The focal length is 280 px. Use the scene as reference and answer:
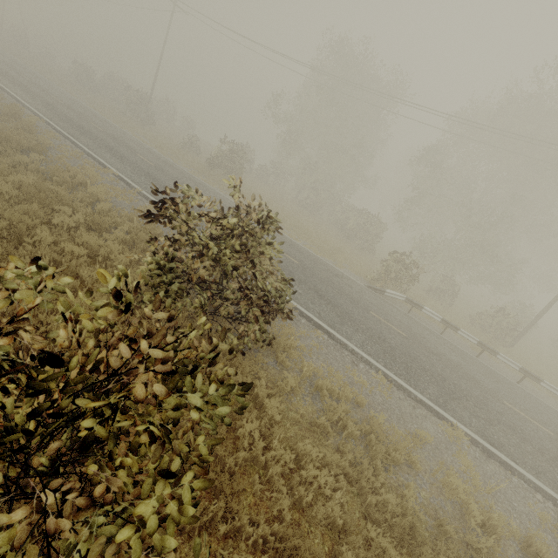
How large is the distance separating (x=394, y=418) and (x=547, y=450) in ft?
20.2

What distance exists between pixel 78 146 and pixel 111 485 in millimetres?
18255

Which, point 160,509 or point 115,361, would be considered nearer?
point 115,361

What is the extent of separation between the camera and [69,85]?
31.0 metres

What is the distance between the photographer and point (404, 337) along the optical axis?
1171 cm

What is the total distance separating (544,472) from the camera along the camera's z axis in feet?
26.2

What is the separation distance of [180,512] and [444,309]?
22322mm

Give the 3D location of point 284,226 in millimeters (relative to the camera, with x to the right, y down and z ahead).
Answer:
(416, -3876, 20500)

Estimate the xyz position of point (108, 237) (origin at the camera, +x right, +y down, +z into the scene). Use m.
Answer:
(-5.11, -1.24, 8.37)

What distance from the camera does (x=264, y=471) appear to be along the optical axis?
492 centimetres

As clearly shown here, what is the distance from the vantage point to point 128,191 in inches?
492

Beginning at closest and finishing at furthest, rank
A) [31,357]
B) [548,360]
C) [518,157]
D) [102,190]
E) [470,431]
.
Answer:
[31,357] → [470,431] → [102,190] → [548,360] → [518,157]

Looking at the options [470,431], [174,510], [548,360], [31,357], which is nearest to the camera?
[174,510]

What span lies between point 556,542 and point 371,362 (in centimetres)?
533

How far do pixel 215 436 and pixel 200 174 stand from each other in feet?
72.7

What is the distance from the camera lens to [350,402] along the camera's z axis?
7.20m

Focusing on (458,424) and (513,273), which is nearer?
(458,424)

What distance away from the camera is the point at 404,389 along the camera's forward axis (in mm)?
8664

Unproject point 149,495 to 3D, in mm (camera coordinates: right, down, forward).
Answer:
(-919, 1537, 1979)

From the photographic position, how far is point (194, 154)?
27984 millimetres

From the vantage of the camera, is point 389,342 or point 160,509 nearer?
point 160,509
